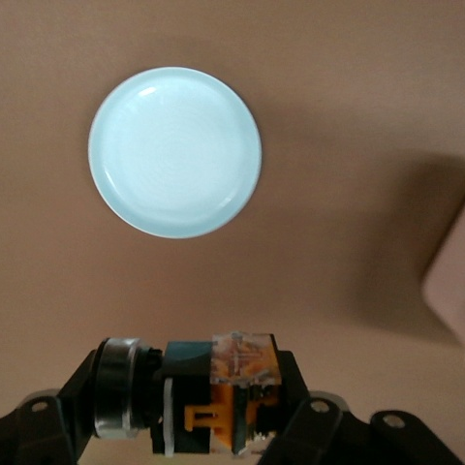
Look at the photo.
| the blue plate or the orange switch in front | orange switch |
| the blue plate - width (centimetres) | 19 |
